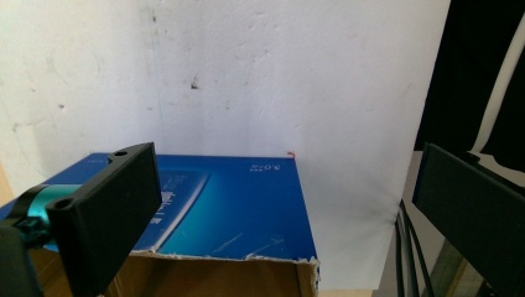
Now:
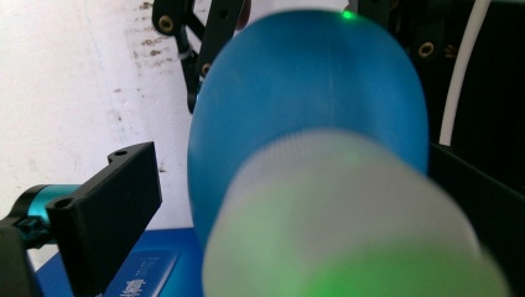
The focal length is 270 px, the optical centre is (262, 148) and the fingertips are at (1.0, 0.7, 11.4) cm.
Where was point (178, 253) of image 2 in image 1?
[208, 174]
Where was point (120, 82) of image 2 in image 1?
out of view
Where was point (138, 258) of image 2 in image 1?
[164, 175]
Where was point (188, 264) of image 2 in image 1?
[220, 184]
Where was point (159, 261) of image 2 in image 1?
[187, 179]
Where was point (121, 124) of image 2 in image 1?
[156, 26]
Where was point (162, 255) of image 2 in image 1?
[190, 174]
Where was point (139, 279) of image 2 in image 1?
[167, 191]
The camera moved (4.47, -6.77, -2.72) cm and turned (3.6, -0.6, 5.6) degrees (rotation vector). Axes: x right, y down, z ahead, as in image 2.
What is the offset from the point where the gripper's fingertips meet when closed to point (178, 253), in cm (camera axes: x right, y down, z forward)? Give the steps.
Same point in image 1: (208, 174)
Lens distortion: small
Without the rotation = (208, 174) rotated by (-3.6, 0.6, -5.6) degrees = (214, 196)
Shift in y = 196 − 253 = -57 px
Pixels from centre = 196 − 148 = 48 px
Depth = (focal length × move down − pixels from centre × move ahead) / shift = (270 × (-6.77) − 48 × (-2.72)) / (-57) = (-1827.9 − (-130.56)) / (-57) = -1697.34 / (-57) = 29.8 cm
Right of the camera = (x − centre x) × depth / focal length = (178 − 262) × 29.8 / 270 = -9.3 cm
Down from the camera = (y − centre y) × depth / focal length = (253 − 148) × 29.8 / 270 = 11.6 cm
Offset = (right, down, depth) − fingertips = (-9.3, 11.6, 29.8) − (1.0, 0.7, 11.4) = (-10.3, 10.9, 18.4) cm
If I closed now, would that point be between the fingertips? no
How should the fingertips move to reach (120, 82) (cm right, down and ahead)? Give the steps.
Same point in image 1: out of view, so can't triangulate
Depth ≈ 29.1 cm
Right of the camera ≈ -15.5 cm
Down from the camera ≈ -7.2 cm
Offset = (right, down, depth) − fingertips = (-15.5, -7.2, 29.1) − (1.0, 0.7, 11.4) = (-16.5, -7.9, 17.7) cm
If I closed now, would that point be between the fingertips? no
